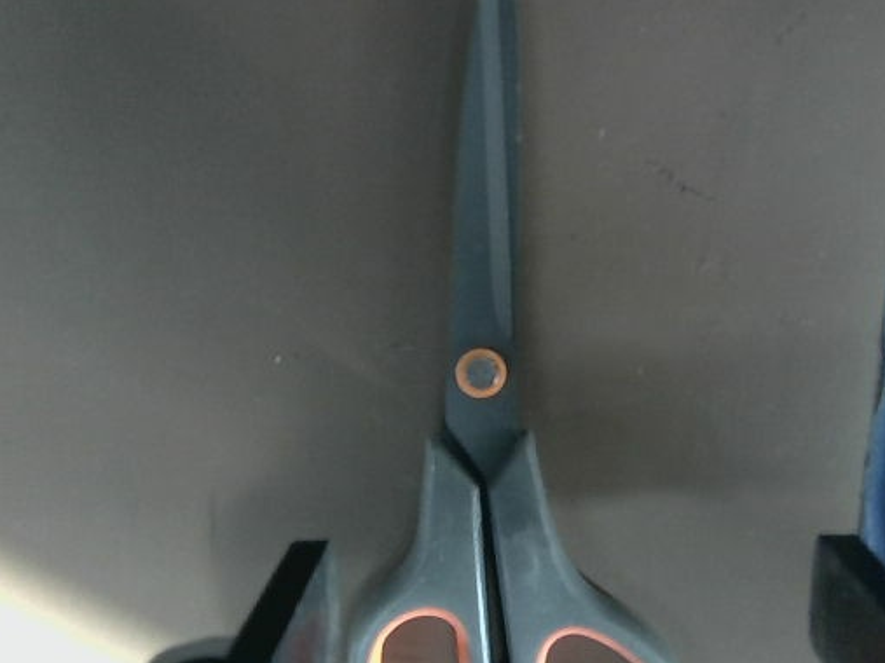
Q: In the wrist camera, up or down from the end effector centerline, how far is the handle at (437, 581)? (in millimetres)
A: Down 14 mm.
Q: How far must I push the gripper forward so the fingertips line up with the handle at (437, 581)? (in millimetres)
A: ~16 mm.
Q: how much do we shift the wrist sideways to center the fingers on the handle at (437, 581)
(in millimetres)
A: Left 29 mm.
